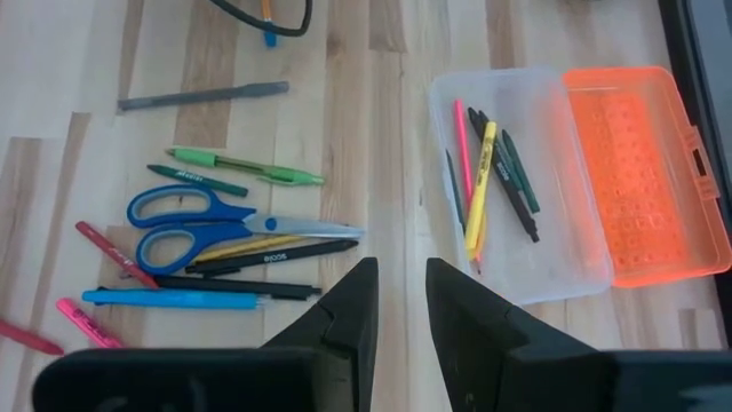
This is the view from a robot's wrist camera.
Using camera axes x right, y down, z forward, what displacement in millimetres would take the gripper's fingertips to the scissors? (-122, -7, 207)
